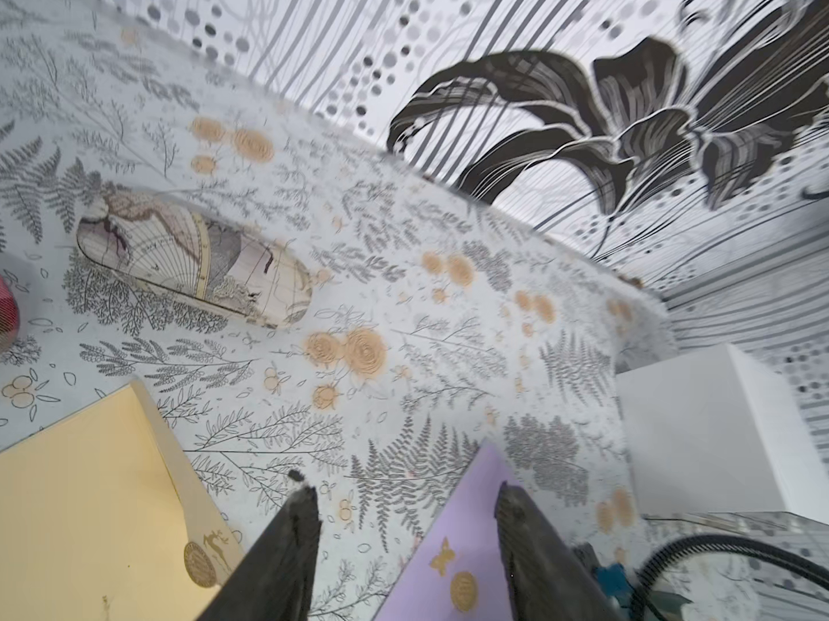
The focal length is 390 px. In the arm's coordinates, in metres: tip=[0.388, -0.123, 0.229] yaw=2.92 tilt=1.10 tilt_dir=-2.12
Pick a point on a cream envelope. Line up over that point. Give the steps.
Cream envelope: pixel (78, 532)
Spot straight below the gripper: (226, 520)
Error right in the image: about -0.078 m
Error up in the image: about -0.006 m
Image right, in the arm's axes = (cos(yaw), sin(yaw)) = (cos(2.92), sin(2.92)) = (-0.976, 0.220)
Image up, in the arm's axes = (-sin(yaw), cos(yaw)) = (-0.220, -0.976)
Move = error right * image right + error up * image up = -0.078 * (-0.976, 0.220) + (-0.006) * (-0.220, -0.976) = (0.077, -0.011) m
New position = tip + move = (0.388, -0.123) + (0.077, -0.011) = (0.465, -0.134) m
Distance to move = sqrt(0.077^2 + (-0.011)^2) = 0.078 m
Already lined up (within 0.02 m)? 0.078 >= 0.02, so no
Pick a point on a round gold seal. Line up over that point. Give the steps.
Round gold seal: pixel (201, 580)
Spot straight below the gripper: (226, 520)
Error right in the image: about -0.009 m
Error up in the image: about -0.030 m
Image right, in the arm's axes = (cos(yaw), sin(yaw)) = (cos(2.92), sin(2.92)) = (-0.976, 0.220)
Image up, in the arm's axes = (-sin(yaw), cos(yaw)) = (-0.220, -0.976)
Move = error right * image right + error up * image up = -0.009 * (-0.976, 0.220) + (-0.030) * (-0.220, -0.976) = (0.015, 0.027) m
New position = tip + move = (0.388, -0.123) + (0.015, 0.027) = (0.403, -0.096) m
Distance to move = sqrt(0.015^2 + 0.027^2) = 0.031 m
Already lined up (within 0.02 m)? 0.031 >= 0.02, so no
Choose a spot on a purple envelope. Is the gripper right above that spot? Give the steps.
Purple envelope: pixel (450, 587)
Spot straight below the gripper: (226, 520)
Error right in the image: about 0.182 m
Error up in the image: about -0.044 m
Image right, in the arm's axes = (cos(yaw), sin(yaw)) = (cos(2.92), sin(2.92)) = (-0.976, 0.220)
Image up, in the arm's axes = (-sin(yaw), cos(yaw)) = (-0.220, -0.976)
Move = error right * image right + error up * image up = 0.182 * (-0.976, 0.220) + (-0.044) * (-0.220, -0.976) = (-0.168, 0.083) m
New position = tip + move = (0.388, -0.123) + (-0.168, 0.083) = (0.220, -0.040) m
Distance to move = sqrt((-0.168)^2 + 0.083^2) = 0.187 m
Lined up (within 0.02 m)? 0.187 >= 0.02, so no
